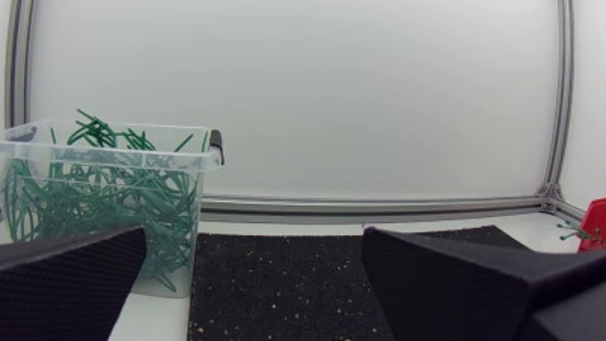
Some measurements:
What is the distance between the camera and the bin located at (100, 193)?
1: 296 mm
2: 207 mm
1
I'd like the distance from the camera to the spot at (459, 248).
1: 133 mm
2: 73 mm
2
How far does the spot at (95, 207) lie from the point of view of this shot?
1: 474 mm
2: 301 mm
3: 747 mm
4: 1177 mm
2
